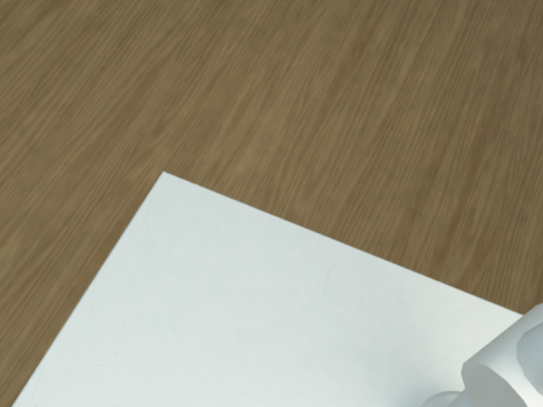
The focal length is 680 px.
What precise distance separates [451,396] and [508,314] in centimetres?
11.4

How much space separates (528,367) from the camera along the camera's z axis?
341mm

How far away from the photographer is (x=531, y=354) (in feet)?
1.11

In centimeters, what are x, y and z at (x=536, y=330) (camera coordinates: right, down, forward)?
(13.4, 6.4, 34.4)

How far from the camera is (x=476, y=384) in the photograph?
1.234ft

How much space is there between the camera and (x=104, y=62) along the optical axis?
1.91 meters

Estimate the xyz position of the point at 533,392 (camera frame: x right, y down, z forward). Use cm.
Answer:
(13.2, 9.5, 34.2)

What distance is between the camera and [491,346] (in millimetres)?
369

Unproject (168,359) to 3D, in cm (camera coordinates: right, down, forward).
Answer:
(-8.6, 13.0, 57.4)

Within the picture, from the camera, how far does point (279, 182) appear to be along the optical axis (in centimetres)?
171.8

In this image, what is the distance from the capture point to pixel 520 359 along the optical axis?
350 mm

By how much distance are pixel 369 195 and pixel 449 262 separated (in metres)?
0.25

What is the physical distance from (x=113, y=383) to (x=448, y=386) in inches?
10.91

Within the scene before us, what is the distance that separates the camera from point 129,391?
56.0 cm

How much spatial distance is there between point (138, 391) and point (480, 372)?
0.30m

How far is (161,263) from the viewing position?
2.032 feet
